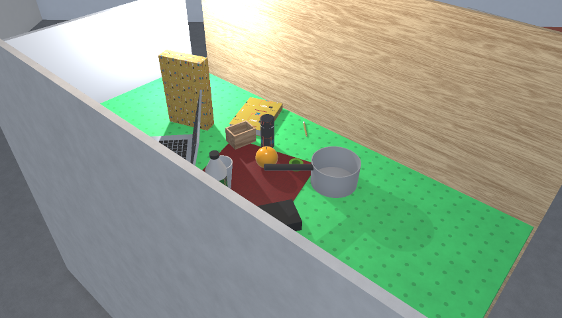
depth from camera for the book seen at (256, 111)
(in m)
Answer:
about 1.85 metres
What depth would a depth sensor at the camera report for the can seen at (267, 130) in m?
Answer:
about 1.62 metres
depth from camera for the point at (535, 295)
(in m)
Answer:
about 2.14 metres
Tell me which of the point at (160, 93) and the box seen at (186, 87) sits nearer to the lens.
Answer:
the box seen at (186, 87)
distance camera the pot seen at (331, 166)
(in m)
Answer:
about 1.60 metres
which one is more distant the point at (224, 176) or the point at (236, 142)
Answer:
the point at (236, 142)
